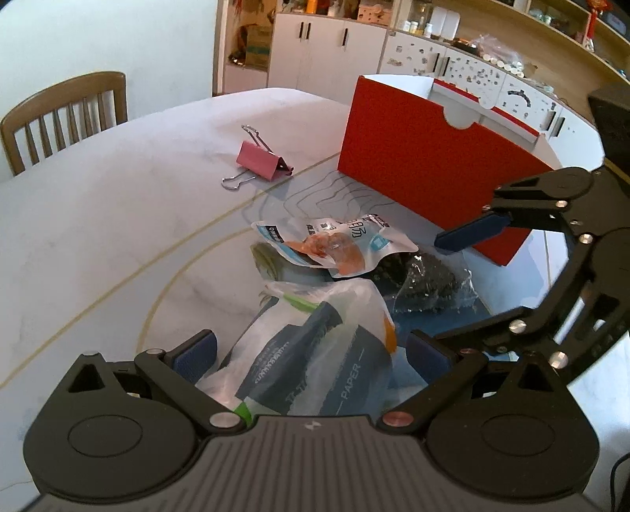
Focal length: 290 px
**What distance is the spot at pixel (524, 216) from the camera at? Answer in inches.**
6.2

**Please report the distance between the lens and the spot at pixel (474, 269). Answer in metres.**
0.237

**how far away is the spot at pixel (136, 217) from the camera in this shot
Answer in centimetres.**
21.5

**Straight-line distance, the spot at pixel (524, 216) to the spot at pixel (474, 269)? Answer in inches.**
3.4

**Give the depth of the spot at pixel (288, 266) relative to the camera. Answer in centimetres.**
20.5

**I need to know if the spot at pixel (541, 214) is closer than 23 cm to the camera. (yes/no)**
yes

